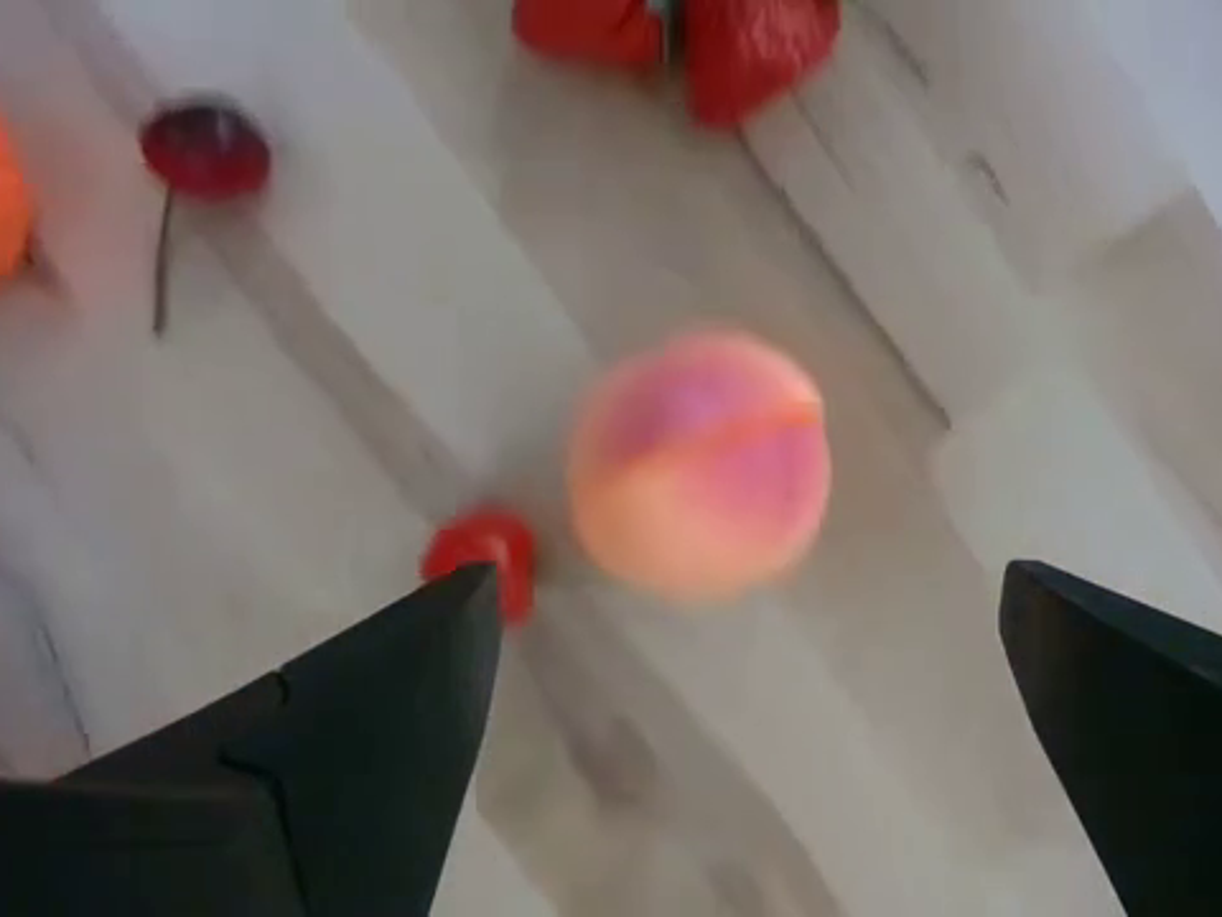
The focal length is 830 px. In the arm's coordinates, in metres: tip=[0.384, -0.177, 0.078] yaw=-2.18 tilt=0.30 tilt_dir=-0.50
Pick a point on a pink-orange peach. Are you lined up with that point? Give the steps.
Pink-orange peach: at (696, 444)
Spot straight below the gripper: (761, 543)
Error right in the picture ≈ -0.011 m
Error up in the picture ≈ 0.018 m
Picture right, in the arm's axes = (cos(yaw), sin(yaw)) = (cos(-2.18), sin(-2.18)) = (-0.572, -0.820)
Picture up, in the arm's axes = (-sin(yaw), cos(yaw)) = (0.820, -0.572)
Move = error right · picture right + error up · picture up = -0.011 · (-0.572, -0.820) + 0.018 · (0.820, -0.572) = (0.021, -0.001) m
New position = tip + move = (0.384, -0.177) + (0.021, -0.001) = (0.405, -0.178) m
Length of the move = √(0.021² + (-0.001)²) = 0.021 m
Lined up (within 0.02 m)? 0.021 ≥ 0.02, so no
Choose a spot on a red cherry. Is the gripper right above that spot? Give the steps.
Red cherry: at (487, 536)
Spot straight below the gripper: (761, 543)
Error right in the picture ≈ -0.057 m
Error up in the picture ≈ -0.003 m
Picture right, in the arm's axes = (cos(yaw), sin(yaw)) = (cos(-2.18), sin(-2.18)) = (-0.572, -0.820)
Picture up, in the arm's axes = (-sin(yaw), cos(yaw)) = (0.820, -0.572)
Move = error right · picture right + error up · picture up = -0.057 · (-0.572, -0.820) + (-0.003) · (0.820, -0.572) = (0.030, 0.048) m
New position = tip + move = (0.384, -0.177) + (0.030, 0.048) = (0.414, -0.129) m
Length of the move = √(0.030² + 0.048²) = 0.057 m
Lined up (within 0.02 m)? 0.057 ≥ 0.02, so no
